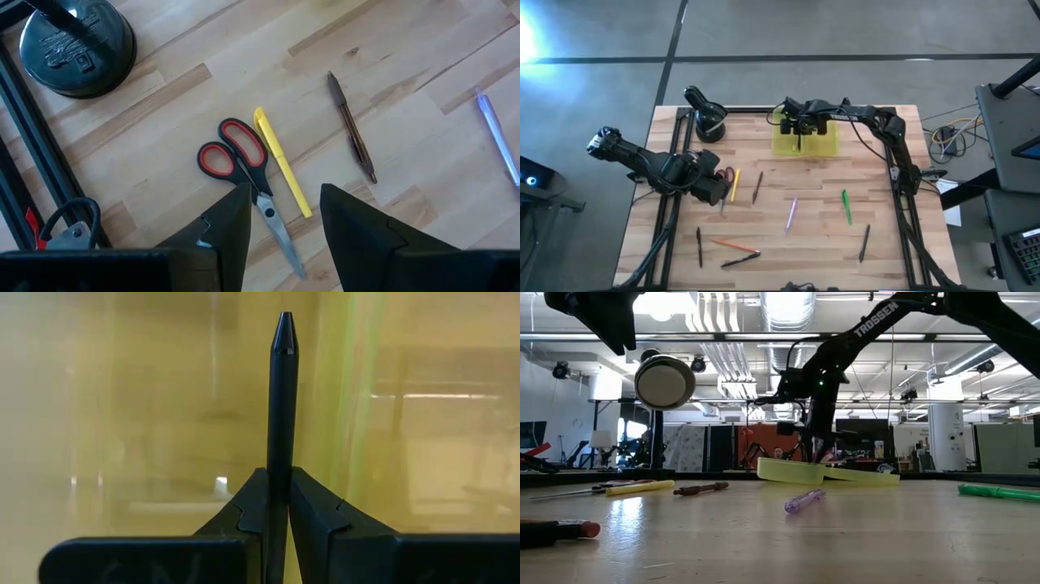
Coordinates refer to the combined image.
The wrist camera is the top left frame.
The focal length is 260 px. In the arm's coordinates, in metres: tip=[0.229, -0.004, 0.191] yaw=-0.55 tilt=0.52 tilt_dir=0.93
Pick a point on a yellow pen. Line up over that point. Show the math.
Yellow pen: at (289, 174)
Spot straight below the gripper: (262, 194)
Error right in the picture ≈ 0.030 m
Error up in the picture ≈ 0.021 m
Picture right, in the arm's axes = (cos(yaw), sin(yaw)) = (cos(-0.55), sin(-0.55)) = (0.853, -0.523)
Picture up, in the arm's axes = (-sin(yaw), cos(yaw)) = (0.523, 0.853)
Move = error right × picture right + error up × picture up = 0.030 × (0.853, -0.523) + 0.021 × (0.523, 0.853) = (0.037, 0.002) m
Goal = tip + move = (0.229, -0.004) + (0.037, 0.002) = (0.266, -0.002) m
Distance to move = √(0.037² + 0.002²) = 0.037 m
Lined up already (within 0.02 m)? 0.037 ≥ 0.02, so no
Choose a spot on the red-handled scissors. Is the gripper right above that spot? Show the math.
Red-handled scissors: at (257, 173)
Spot straight below the gripper: (262, 194)
Error right in the picture ≈ -0.006 m
Error up in the picture ≈ 0.022 m
Picture right, in the arm's axes = (cos(yaw), sin(yaw)) = (cos(-0.55), sin(-0.55)) = (0.853, -0.523)
Picture up, in the arm's axes = (-sin(yaw), cos(yaw)) = (0.523, 0.853)
Move = error right × picture right + error up × picture up = -0.006 × (0.853, -0.523) + 0.022 × (0.523, 0.853) = (0.006, 0.022) m
Goal = tip + move = (0.229, -0.004) + (0.006, 0.022) = (0.235, 0.018) m
Distance to move = √(0.006² + 0.022²) = 0.023 m
Lined up (within 0.02 m)? 0.023 ≥ 0.02, so no
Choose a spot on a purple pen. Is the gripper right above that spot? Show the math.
Purple pen: at (498, 140)
Spot straight below the gripper: (262, 194)
Error right in the picture ≈ 0.272 m
Error up in the picture ≈ 0.061 m
Picture right, in the arm's axes = (cos(yaw), sin(yaw)) = (cos(-0.55), sin(-0.55)) = (0.853, -0.523)
Picture up, in the arm's axes = (-sin(yaw), cos(yaw)) = (0.523, 0.853)
Move = error right × picture right + error up × picture up = 0.272 × (0.853, -0.523) + 0.061 × (0.523, 0.853) = (0.264, -0.090) m
Goal = tip + move = (0.229, -0.004) + (0.264, -0.090) = (0.493, -0.094) m
Distance to move = √(0.264² + (-0.090)²) = 0.279 m
Lined up (within 0.02 m)? 0.279 ≥ 0.02, so no
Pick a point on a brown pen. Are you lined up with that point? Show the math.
Brown pen: at (352, 128)
Spot straight below the gripper: (262, 194)
Error right in the picture ≈ 0.105 m
Error up in the picture ≈ 0.075 m
Picture right, in the arm's axes = (cos(yaw), sin(yaw)) = (cos(-0.55), sin(-0.55)) = (0.853, -0.523)
Picture up, in the arm's axes = (-sin(yaw), cos(yaw)) = (0.523, 0.853)
Move = error right × picture right + error up × picture up = 0.105 × (0.853, -0.523) + 0.075 × (0.523, 0.853) = (0.129, 0.009) m
Goal = tip + move = (0.229, -0.004) + (0.129, 0.009) = (0.358, 0.005) m
Distance to move = √(0.129² + 0.009²) = 0.129 m
Lined up (within 0.02 m)? 0.129 ≥ 0.02, so no
